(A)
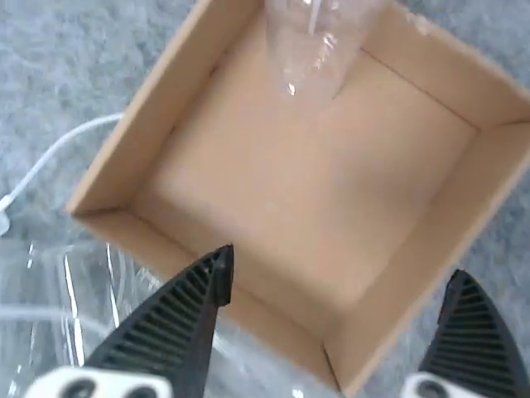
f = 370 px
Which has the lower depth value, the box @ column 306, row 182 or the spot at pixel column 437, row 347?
spot at pixel column 437, row 347
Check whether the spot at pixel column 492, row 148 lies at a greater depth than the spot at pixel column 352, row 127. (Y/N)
N
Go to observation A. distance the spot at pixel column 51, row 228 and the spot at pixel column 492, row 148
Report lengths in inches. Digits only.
9.5
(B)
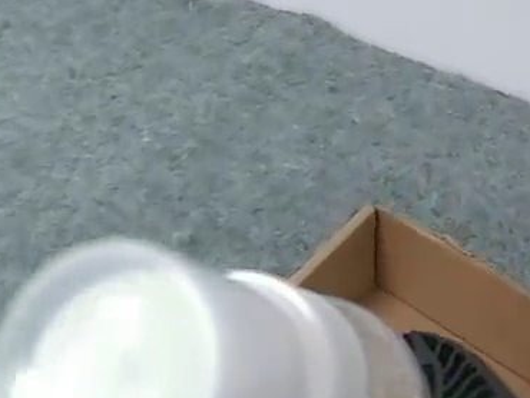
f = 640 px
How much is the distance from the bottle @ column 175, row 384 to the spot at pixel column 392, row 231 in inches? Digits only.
8.2
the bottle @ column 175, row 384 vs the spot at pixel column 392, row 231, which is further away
spot at pixel column 392, row 231
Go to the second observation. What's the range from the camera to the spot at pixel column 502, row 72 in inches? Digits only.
14.9
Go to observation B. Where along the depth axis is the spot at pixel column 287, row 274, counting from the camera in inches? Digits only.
12.0
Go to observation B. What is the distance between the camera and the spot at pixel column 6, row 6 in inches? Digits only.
18.4
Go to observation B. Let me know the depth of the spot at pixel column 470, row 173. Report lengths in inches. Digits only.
13.3
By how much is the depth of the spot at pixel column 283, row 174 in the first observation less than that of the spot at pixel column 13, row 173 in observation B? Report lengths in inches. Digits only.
5.7
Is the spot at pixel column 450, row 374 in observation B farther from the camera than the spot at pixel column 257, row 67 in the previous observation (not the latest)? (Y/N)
N
